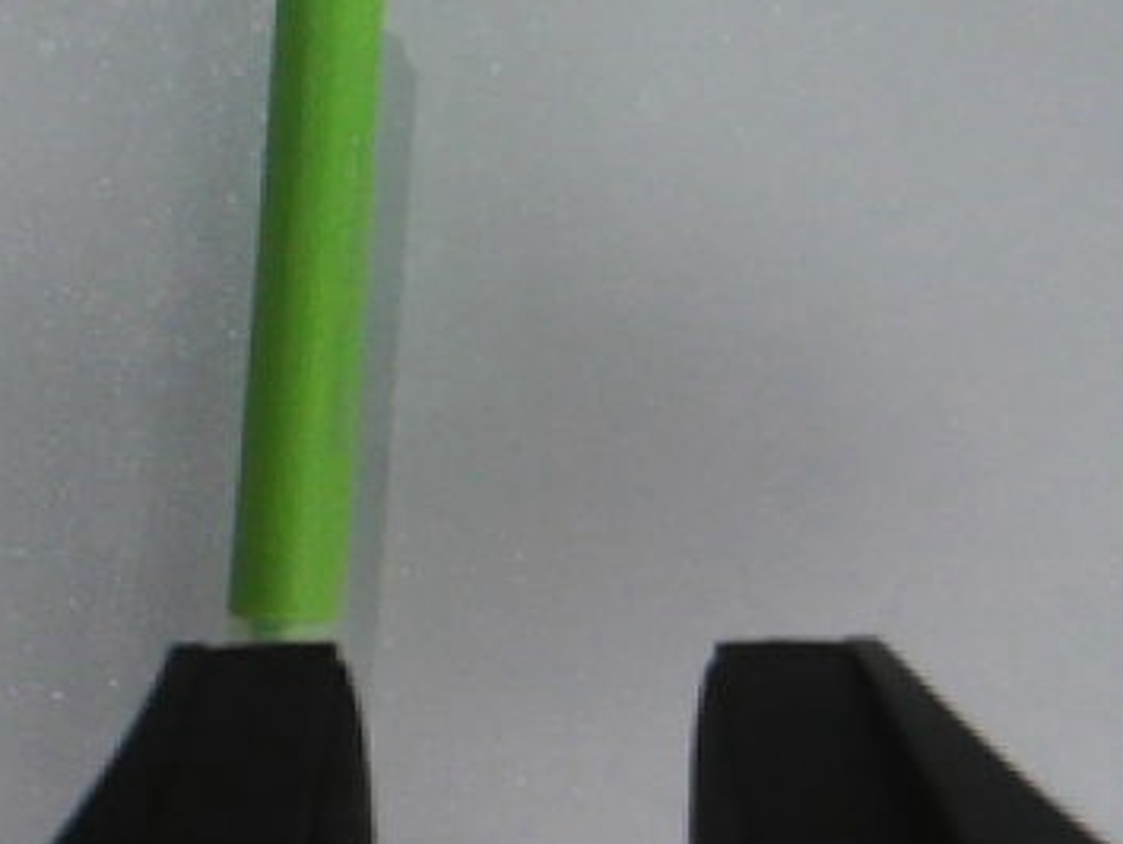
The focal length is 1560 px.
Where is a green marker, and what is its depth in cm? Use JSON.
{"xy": [306, 350], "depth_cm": 22.2}
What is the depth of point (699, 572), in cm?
22.8
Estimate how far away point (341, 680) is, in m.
0.11
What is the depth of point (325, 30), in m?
0.23
